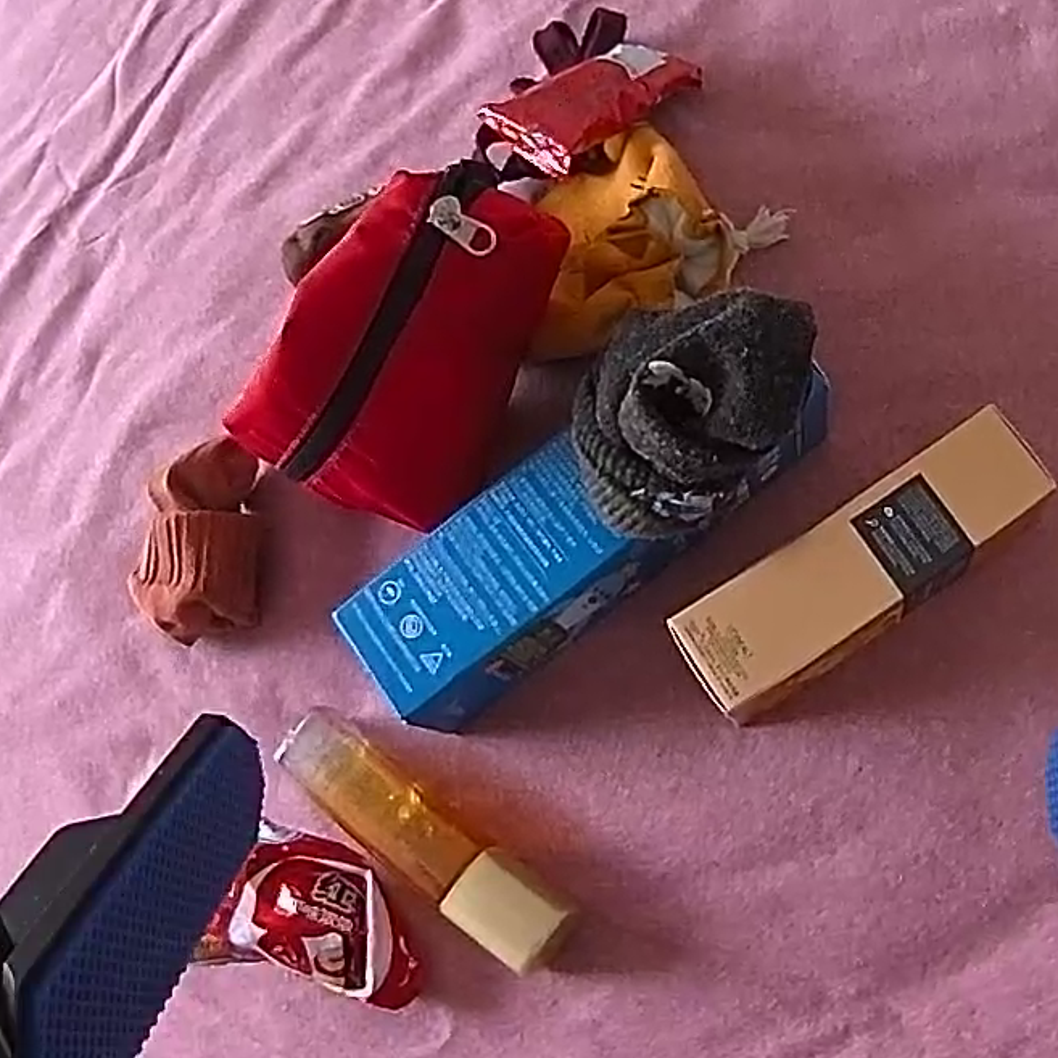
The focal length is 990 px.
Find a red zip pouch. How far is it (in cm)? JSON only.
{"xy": [377, 396], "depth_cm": 29.3}
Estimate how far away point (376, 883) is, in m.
0.309
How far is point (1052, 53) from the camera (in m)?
0.402
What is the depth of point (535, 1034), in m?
0.287
